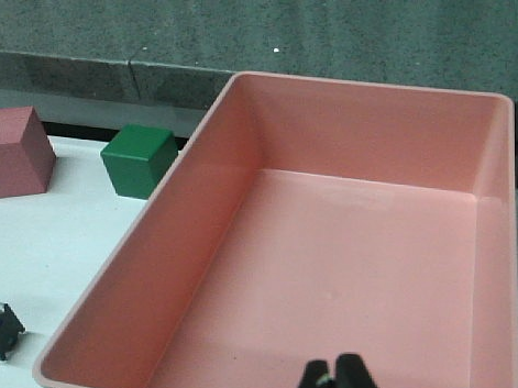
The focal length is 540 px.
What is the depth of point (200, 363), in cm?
38.6
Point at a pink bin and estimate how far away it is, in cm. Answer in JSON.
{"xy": [329, 219], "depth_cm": 49.2}
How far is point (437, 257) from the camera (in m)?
0.459
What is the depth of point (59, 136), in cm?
59.8
